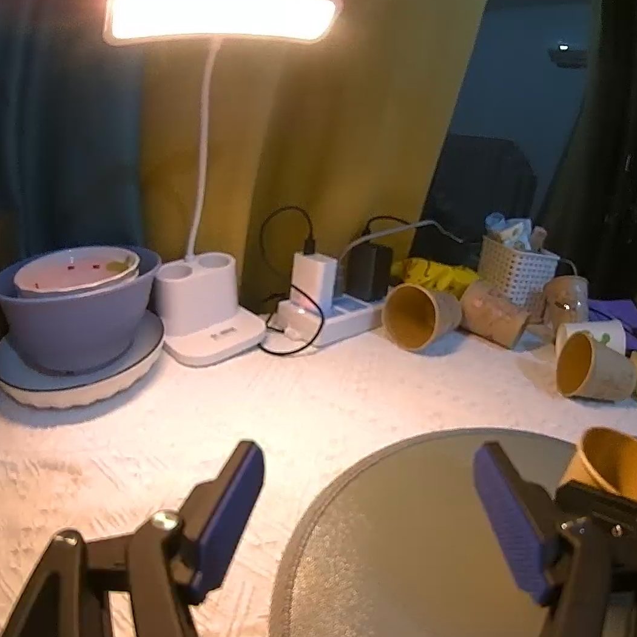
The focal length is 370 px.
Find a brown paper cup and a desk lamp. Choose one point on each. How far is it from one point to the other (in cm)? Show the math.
Brown paper cup: pixel (417, 316), depth ≈ 42.3 cm
Desk lamp: pixel (208, 327), depth ≈ 35.1 cm
Offset in the image plane ≈ 21.7 cm
Depth offset = 42.3 - 35.1 = 7.2 cm
Distance = sqrt(offset in the image plane^2 + depth offset^2) = sqrt(21.7^2 + 7.2^2) = 22.9 cm
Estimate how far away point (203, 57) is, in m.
0.222
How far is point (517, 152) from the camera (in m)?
0.794
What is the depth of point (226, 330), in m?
0.352
